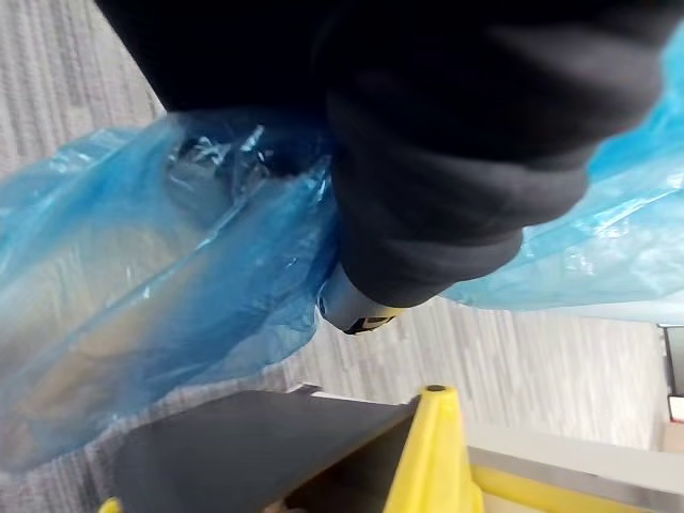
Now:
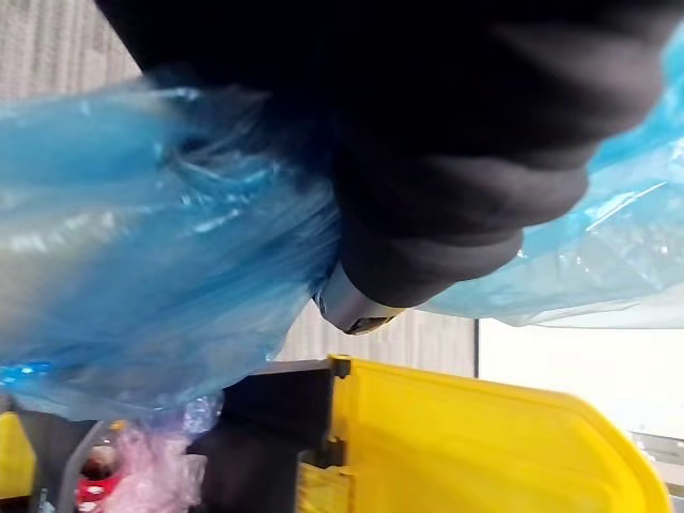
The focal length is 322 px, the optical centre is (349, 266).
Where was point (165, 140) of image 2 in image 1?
moved
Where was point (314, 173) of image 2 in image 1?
moved
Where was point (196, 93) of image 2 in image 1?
moved
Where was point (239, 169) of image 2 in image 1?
moved
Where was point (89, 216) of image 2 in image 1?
moved
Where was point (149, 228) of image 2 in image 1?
moved
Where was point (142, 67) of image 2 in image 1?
on the gripper
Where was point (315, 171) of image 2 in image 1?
moved
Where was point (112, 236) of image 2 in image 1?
moved
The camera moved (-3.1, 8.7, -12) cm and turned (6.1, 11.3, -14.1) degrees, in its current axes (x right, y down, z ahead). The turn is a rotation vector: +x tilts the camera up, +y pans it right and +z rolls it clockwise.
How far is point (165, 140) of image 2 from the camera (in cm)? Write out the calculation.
Match in image 1: it moved, so can't triangulate
Estimated depth: about 7.5 cm
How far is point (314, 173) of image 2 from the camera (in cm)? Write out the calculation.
Match in image 1: it moved, so can't triangulate
Estimated depth: about 8.3 cm
